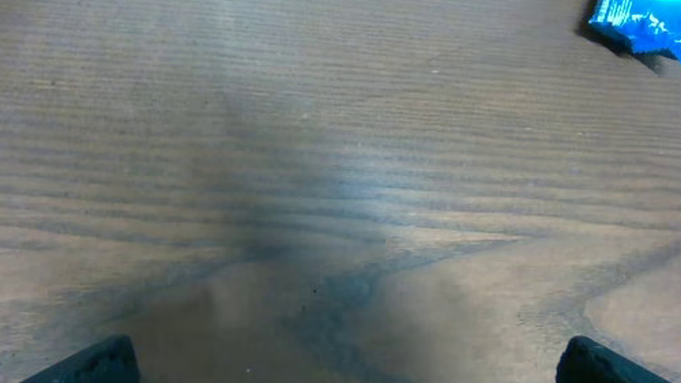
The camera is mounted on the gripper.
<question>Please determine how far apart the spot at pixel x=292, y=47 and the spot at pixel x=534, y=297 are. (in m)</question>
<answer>0.172</answer>
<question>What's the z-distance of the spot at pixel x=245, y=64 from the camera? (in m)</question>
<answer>0.226</answer>
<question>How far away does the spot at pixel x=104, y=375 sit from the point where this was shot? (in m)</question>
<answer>0.086</answer>
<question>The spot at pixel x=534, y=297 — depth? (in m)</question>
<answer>0.194</answer>
